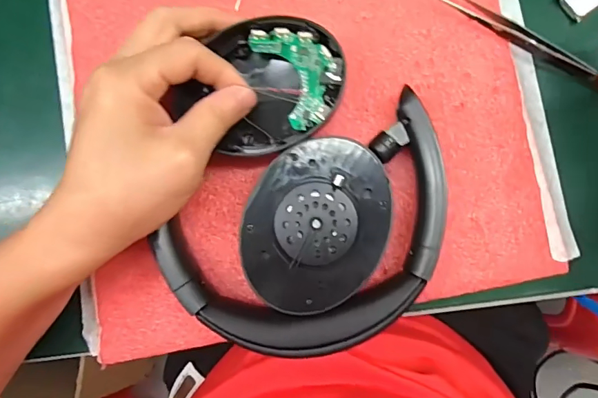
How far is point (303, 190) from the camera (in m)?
0.226
